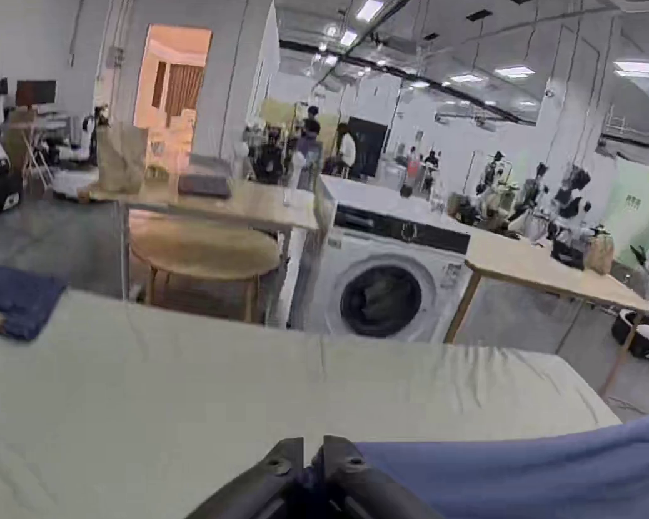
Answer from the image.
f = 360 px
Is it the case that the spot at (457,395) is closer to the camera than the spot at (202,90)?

Yes

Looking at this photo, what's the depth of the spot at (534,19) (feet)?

19 feet

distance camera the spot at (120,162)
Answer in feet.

4 feet

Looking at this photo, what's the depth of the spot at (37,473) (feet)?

1 foot

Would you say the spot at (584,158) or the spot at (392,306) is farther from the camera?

The spot at (584,158)

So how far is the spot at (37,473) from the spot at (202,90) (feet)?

20 feet

